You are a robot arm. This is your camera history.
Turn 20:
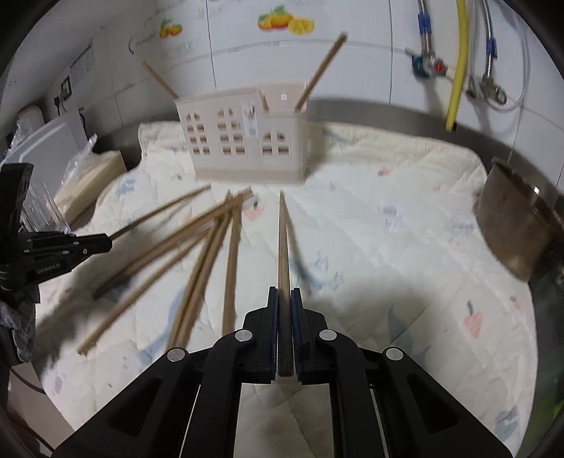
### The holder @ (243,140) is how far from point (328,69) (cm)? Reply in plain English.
Estimated: 20.6 cm.

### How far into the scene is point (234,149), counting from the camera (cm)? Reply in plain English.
It's roughly 28.4 cm from the lens.

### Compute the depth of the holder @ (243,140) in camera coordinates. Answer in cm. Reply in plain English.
27.1 cm.

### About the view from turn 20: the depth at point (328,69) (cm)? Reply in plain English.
Maybe 28.3 cm.

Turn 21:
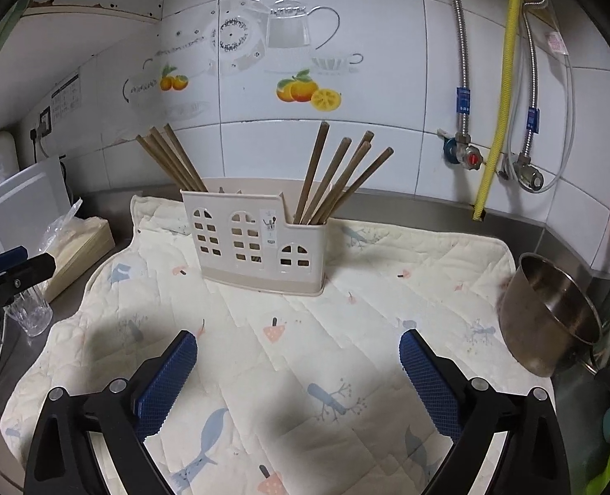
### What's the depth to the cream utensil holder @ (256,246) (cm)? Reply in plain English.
Close to 31.5 cm.

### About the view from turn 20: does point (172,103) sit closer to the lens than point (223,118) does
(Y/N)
N.

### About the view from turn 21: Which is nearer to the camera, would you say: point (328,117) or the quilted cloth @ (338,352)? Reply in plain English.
The quilted cloth @ (338,352), I think.

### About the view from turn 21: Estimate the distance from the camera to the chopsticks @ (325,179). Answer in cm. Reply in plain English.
24.2 cm from the camera.

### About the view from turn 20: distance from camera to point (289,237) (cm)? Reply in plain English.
22.8 cm from the camera.

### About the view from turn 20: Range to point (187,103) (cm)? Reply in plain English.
24.5 cm or so.

